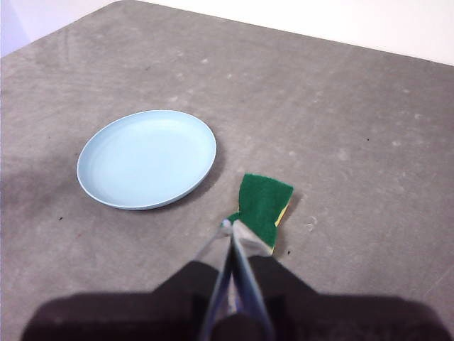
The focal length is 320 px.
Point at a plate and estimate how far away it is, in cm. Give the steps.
Position in the image: (147, 159)
Edge pixels: (77, 177), (215, 143)
Span in pixels = √((215 − 77)² + (177 − 143)²) = 142 px
Real span ≈ 20.0 cm
Depth = focal length × real span / span in pixels = 320 × 20.0 / 142 = 45.1 cm
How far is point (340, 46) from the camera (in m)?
0.70
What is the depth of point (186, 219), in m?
0.42
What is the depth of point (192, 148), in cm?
49.3
